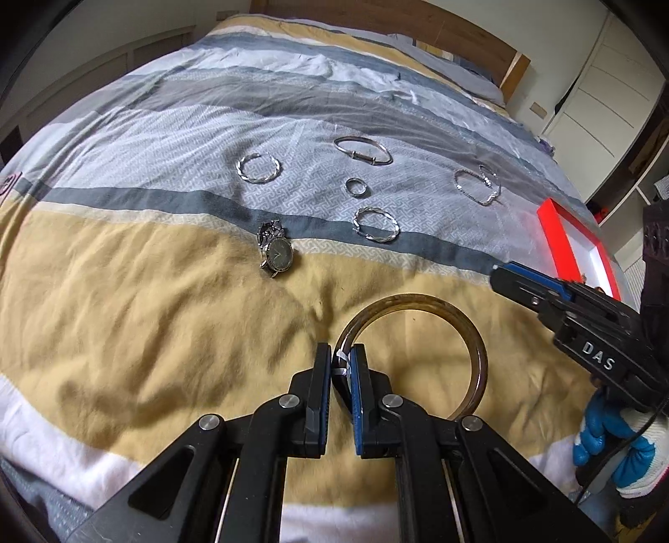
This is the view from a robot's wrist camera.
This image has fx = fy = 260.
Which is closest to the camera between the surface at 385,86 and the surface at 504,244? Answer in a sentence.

Of the surface at 385,86 and the surface at 504,244, nearest the camera position is the surface at 504,244.

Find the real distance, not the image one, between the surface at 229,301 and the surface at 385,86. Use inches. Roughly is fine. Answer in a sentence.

The real-world distance between the surface at 229,301 and the surface at 385,86 is approximately 25 in.

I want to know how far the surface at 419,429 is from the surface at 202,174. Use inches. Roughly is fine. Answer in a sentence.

A string stretched from the surface at 419,429 to the surface at 202,174 would measure 9 in.

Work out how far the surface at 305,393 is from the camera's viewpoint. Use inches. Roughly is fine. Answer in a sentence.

The surface at 305,393 has a depth from the camera of 3 in.

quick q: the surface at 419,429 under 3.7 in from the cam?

Yes

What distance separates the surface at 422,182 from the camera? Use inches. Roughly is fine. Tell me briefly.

The depth of the surface at 422,182 is 10 in.

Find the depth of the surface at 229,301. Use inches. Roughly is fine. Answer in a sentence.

From where the picture was taken, the surface at 229,301 is about 6 in away.

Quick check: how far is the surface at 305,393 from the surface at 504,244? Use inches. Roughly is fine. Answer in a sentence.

The surface at 504,244 lies at a distance from the surface at 305,393 of about 11 in.

